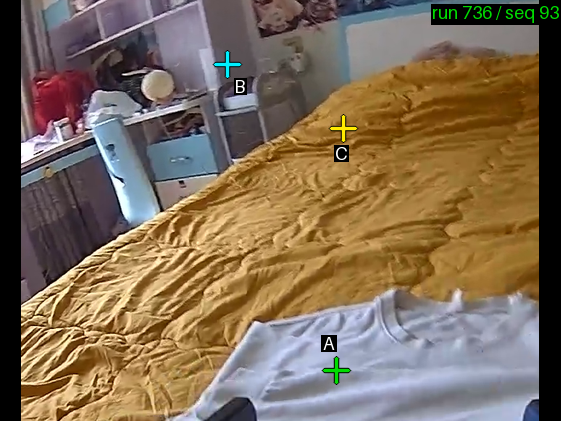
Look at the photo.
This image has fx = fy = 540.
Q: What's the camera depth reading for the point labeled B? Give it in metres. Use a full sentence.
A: The camera sees the point labeled B at a depth of 2.46 metres.
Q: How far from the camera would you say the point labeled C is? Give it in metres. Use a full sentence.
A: The camera is separated from the point labeled C by 1.76 metres.
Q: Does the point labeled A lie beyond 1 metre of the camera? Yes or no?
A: No
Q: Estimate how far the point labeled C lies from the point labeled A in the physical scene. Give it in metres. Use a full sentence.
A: The direct distance between the point labeled A and the point labeled C works out to 1.28 metres.
